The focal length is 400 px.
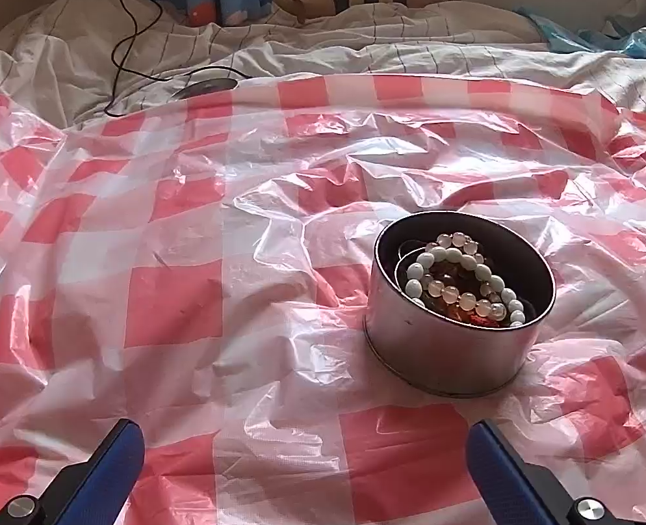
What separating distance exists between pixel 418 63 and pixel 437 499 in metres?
0.622

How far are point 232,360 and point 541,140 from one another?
1.359ft

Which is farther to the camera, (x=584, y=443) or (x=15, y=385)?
(x=15, y=385)

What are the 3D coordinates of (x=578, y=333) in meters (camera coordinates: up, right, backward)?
(-0.039, 0.159, -0.209)

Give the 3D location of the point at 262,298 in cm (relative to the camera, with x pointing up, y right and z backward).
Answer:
(-2.0, -3.3, -22.0)

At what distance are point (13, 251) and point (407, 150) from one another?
34.8cm

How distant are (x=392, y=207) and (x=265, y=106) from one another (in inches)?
9.22

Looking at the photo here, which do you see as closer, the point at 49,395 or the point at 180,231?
the point at 49,395

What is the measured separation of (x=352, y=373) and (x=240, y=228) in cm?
12.3

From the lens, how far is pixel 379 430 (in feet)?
0.537

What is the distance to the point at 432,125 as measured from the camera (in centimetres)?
38.7

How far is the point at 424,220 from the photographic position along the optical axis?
0.762 ft

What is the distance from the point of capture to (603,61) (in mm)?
608

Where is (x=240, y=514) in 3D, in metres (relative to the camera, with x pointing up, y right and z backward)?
(-0.104, -0.034, -0.140)

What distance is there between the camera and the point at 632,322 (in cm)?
20.0

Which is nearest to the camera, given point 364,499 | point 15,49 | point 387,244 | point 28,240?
point 364,499

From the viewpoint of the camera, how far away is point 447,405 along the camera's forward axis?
0.174 meters

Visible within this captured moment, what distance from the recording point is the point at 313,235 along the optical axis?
27.5cm

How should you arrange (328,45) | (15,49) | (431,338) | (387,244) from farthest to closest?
(328,45) > (15,49) > (387,244) > (431,338)

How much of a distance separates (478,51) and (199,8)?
52.3 cm

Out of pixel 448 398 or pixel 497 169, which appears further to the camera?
pixel 497 169

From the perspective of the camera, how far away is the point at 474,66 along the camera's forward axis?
0.579m

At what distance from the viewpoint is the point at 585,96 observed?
42.6cm
